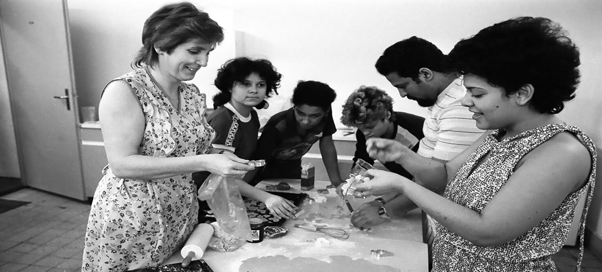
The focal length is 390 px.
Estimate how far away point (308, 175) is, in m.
1.979
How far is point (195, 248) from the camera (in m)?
1.226
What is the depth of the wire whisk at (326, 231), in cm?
145.3
